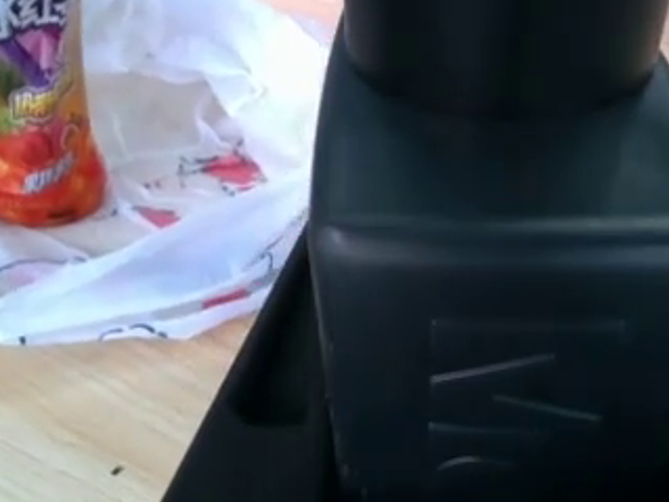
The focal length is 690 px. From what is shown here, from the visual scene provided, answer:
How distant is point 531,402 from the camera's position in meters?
0.063

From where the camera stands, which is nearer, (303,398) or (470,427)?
(470,427)

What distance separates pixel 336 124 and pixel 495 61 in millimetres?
16

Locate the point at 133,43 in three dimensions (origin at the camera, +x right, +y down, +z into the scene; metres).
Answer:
(-0.137, -0.143, 0.491)

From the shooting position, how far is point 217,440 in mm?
80

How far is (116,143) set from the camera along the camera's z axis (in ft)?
1.554

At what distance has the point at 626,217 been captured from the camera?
0.054 metres

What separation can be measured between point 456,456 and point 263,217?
29.1 cm

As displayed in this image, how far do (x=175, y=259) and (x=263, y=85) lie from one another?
20.6 cm

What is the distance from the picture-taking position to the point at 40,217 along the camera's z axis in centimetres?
38.9

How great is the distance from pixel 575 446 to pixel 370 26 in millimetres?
46

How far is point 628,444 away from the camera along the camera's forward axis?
66 millimetres

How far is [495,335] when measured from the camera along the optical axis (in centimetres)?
5.9

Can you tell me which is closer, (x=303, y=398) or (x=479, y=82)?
(x=479, y=82)

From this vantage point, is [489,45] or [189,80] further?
[189,80]

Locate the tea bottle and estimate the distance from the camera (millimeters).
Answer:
(15, 55), 347 millimeters

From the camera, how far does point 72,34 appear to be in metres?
0.359

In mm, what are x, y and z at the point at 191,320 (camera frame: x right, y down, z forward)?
(-63, 31, 320)
